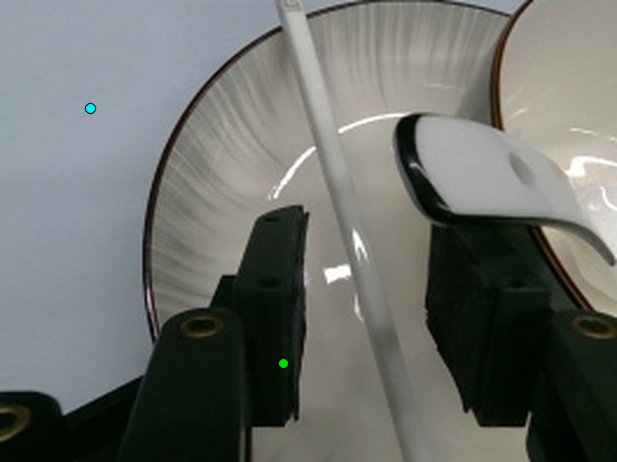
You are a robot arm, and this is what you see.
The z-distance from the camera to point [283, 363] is 8 cm.
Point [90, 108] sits 17 cm from the camera.
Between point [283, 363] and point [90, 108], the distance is 13 cm.
